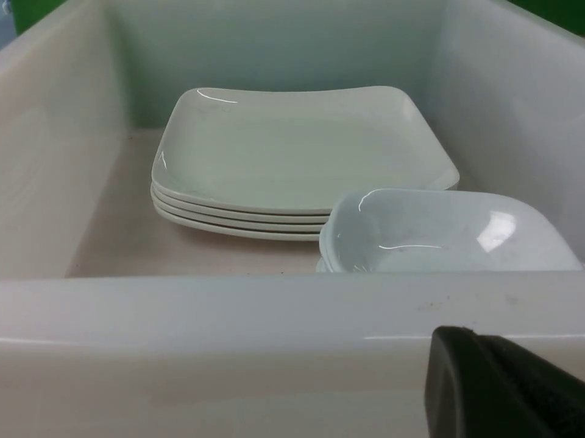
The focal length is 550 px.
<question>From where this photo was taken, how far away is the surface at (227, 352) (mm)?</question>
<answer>About 140 millimeters from the camera.</answer>
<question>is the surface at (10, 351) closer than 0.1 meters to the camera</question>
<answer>no</answer>
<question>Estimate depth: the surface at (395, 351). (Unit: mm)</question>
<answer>I'd say 141 millimeters.</answer>
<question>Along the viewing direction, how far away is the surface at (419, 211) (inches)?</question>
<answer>Approximately 13.0 inches.</answer>
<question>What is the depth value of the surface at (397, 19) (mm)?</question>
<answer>It's roughly 570 millimeters from the lens.</answer>
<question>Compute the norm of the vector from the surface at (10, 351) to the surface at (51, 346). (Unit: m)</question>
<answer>Looks like 0.011 meters.</answer>
